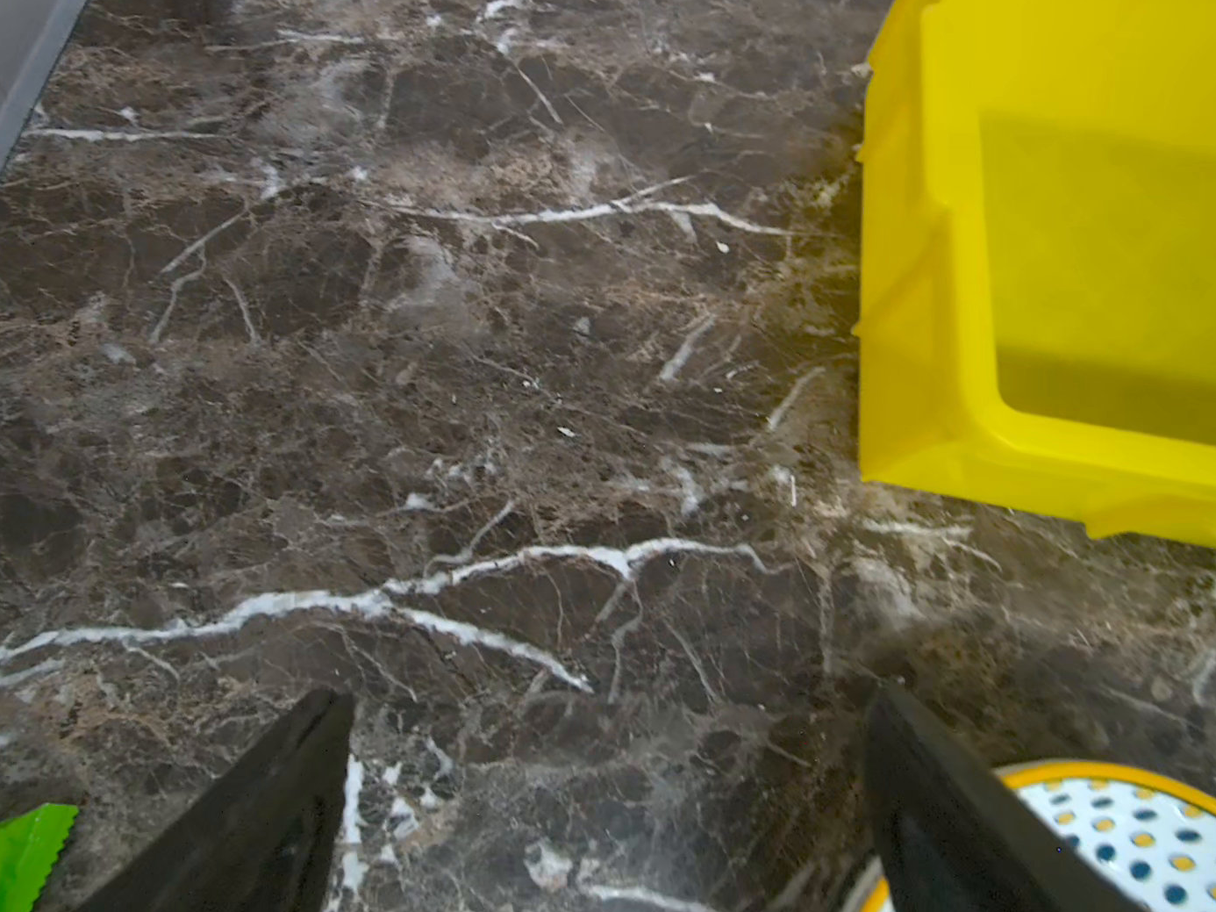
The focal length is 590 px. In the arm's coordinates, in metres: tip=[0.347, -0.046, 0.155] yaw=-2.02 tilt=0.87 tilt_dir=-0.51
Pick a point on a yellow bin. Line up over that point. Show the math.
Yellow bin: pixel (1156, 326)
Going straight down, the gripper lands at: (572, 687)
Gap right in the image ≈ 0.286 m
Gap up in the image ≈ 0.147 m
Image right, in the arm's axes = (cos(yaw), sin(yaw)) = (cos(-2.02), sin(-2.02)) = (-0.434, -0.901)
Image up, in the arm's axes = (-sin(yaw), cos(yaw)) = (0.901, -0.434)
Move = gap right · image right + gap up · image up = 0.286 · (-0.434, -0.901) + 0.147 · (0.901, -0.434) = (0.008, -0.321) m
Target = tip + move = (0.347, -0.046) + (0.008, -0.321) = (0.355, -0.367) m
Distance to move = √(0.008² + (-0.321)²) = 0.321 m
Lined up already (within 0.02 m)? 0.321 ≥ 0.02, so no
